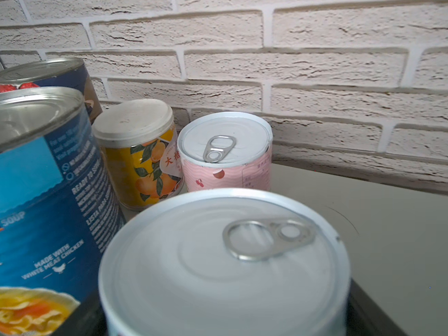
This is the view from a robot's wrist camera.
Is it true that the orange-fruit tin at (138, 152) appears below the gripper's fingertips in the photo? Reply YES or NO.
NO.
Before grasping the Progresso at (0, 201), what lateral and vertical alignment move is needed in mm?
left: 88 / up: 24
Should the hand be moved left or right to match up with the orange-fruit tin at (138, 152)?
left
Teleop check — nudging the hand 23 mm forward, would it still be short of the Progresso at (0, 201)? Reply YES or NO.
NO.
